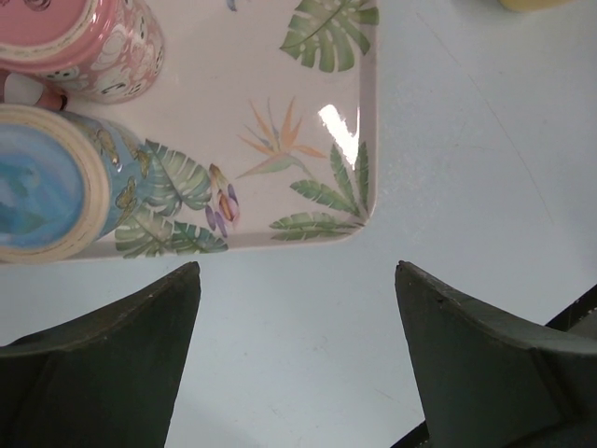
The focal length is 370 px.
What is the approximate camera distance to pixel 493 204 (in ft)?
1.20

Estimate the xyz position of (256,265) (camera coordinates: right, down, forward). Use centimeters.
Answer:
(-4.2, 3.6, 33.8)

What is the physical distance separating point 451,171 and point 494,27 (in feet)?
0.44

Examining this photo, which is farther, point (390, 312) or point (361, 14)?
point (390, 312)

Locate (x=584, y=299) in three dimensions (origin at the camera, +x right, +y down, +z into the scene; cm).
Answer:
(32.1, 8.2, 41.0)

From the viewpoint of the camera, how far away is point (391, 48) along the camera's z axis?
32.1 cm

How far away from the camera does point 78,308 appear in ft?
1.04

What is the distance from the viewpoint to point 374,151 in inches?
12.78

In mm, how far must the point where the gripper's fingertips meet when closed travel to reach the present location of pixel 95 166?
125

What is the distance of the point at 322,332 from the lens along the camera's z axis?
0.36 meters

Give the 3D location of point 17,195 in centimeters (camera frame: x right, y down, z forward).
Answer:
(-14.6, -1.6, 18.5)

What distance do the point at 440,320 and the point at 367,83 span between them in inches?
10.38

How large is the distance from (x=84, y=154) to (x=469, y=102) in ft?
1.06

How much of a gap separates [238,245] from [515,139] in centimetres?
28.8

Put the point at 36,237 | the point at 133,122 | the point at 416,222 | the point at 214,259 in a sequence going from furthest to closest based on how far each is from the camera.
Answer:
the point at 416,222, the point at 214,259, the point at 133,122, the point at 36,237

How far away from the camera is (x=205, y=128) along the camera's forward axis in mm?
303

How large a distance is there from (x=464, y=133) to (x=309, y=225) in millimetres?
173

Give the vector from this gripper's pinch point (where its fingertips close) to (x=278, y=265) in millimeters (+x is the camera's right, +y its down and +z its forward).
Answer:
(-20, 19, 192)

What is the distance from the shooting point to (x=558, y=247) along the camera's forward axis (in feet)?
1.28

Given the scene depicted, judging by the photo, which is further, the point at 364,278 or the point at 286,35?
the point at 364,278

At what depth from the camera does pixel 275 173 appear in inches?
12.61

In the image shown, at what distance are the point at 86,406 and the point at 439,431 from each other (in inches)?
3.57

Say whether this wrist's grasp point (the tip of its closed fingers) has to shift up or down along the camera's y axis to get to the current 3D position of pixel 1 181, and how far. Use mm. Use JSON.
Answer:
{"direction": "up", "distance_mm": 40}

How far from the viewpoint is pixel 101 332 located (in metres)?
0.08

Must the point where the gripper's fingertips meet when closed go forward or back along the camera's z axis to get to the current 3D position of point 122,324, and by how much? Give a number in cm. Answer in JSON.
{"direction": "back", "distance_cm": 6.3}

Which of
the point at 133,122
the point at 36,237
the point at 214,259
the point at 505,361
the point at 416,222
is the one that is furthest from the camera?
the point at 416,222

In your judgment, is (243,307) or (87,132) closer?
(87,132)
